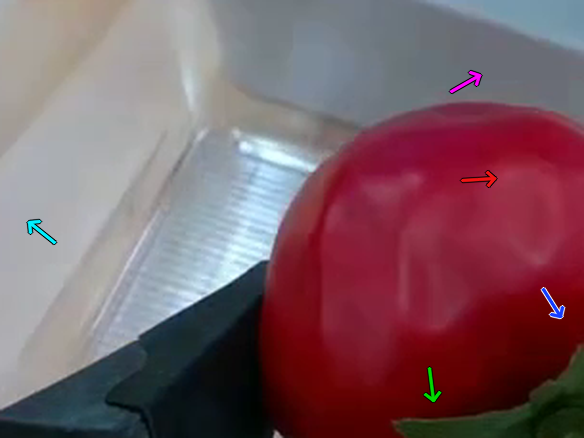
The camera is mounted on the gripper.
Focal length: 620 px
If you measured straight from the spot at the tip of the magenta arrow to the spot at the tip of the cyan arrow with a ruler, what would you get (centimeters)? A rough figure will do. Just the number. 16
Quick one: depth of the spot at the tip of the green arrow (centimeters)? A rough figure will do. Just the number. 7
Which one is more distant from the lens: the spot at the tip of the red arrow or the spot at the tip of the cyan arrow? spot at the tip of the cyan arrow
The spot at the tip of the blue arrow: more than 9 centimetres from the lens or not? no
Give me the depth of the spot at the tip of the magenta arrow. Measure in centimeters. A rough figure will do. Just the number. 19
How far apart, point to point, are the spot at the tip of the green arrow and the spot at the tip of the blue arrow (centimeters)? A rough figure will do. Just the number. 2
